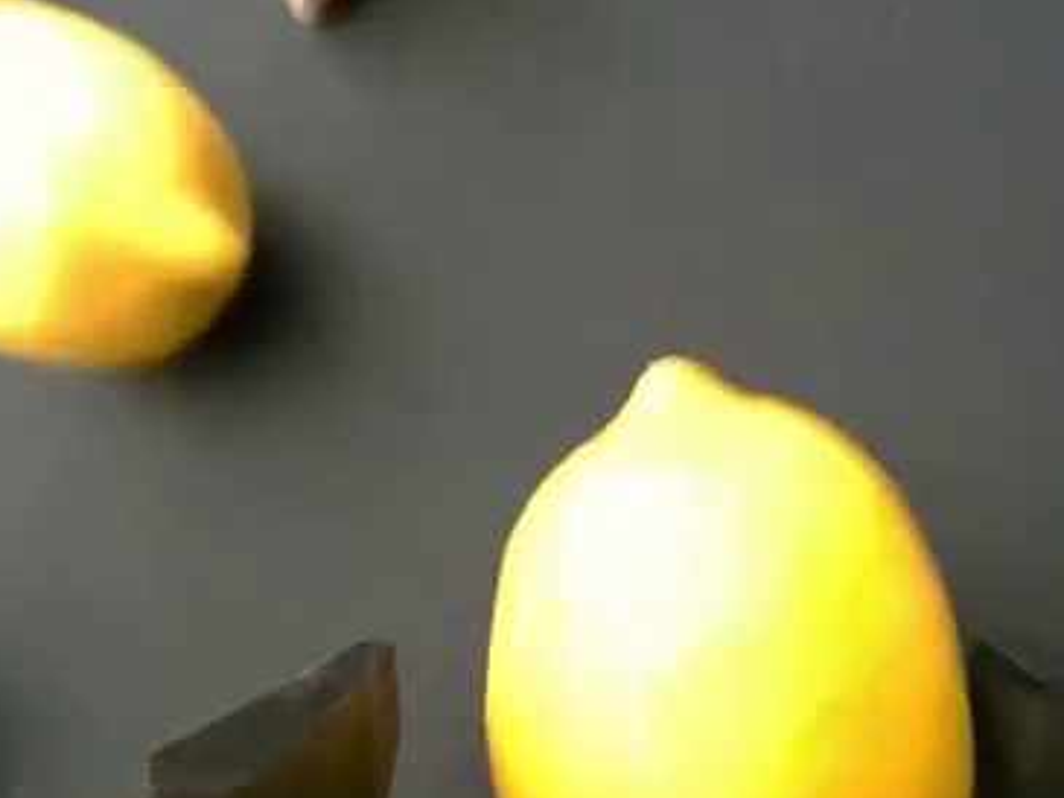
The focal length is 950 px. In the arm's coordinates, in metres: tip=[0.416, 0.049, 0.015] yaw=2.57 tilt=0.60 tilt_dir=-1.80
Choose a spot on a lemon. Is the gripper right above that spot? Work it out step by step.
Lemon: at (727, 709)
Going straight down, the gripper lands at: (678, 692)
Gap right in the picture ≈ 0.007 m
Gap up in the picture ≈ -0.002 m
Picture right, in the arm's axes = (cos(yaw), sin(yaw)) = (cos(2.57), sin(2.57)) = (-0.841, 0.541)
Picture up, in the arm's axes = (-sin(yaw), cos(yaw)) = (-0.541, -0.841)
Move = gap right × picture right + gap up × picture up = 0.007 × (-0.841, 0.541) + (-0.002) × (-0.541, -0.841) = (-0.005, 0.005) m
New position = tip + move = (0.416, 0.049) + (-0.005, 0.005) = (0.411, 0.054) m
Length of the move = √((-0.005)² + 0.005²) = 0.007 m
Lined up (within 0.02 m)? 0.007 < 0.02, so yes
